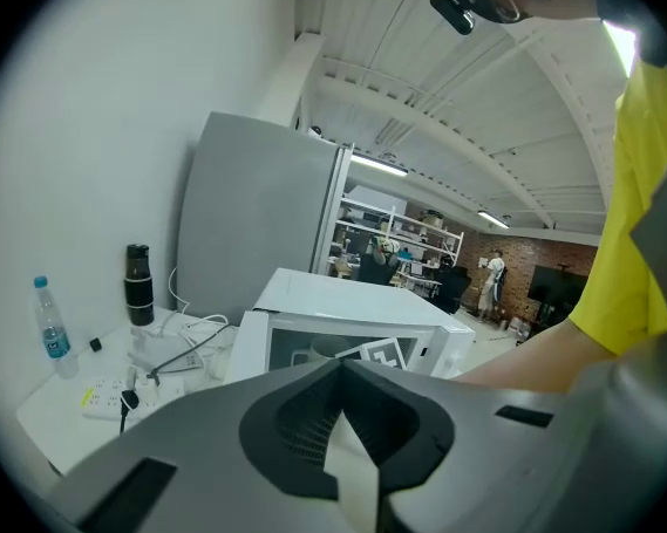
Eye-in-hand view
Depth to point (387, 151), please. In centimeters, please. 277.9 cm
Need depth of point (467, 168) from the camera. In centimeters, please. 238.8 cm
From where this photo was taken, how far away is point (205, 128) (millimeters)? 446 mm
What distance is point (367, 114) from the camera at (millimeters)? 2001 mm
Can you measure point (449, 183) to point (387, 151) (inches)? 63.5 in
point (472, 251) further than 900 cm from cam No
